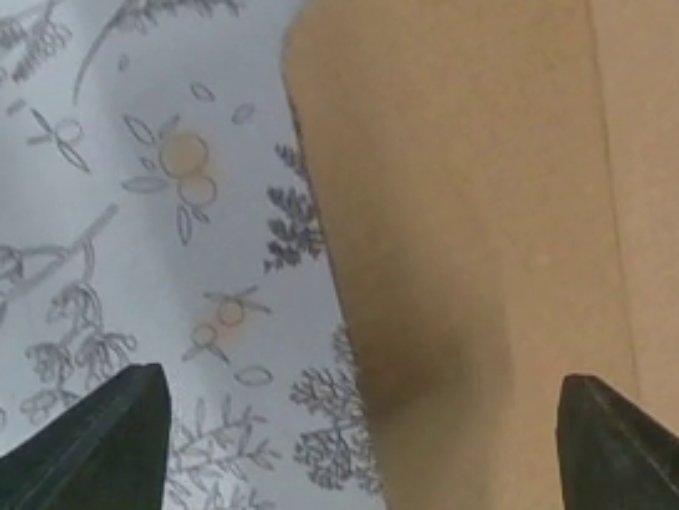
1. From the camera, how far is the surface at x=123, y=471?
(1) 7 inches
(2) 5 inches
2
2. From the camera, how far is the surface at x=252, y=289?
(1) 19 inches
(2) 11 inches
2
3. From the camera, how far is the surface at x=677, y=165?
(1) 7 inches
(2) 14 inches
1
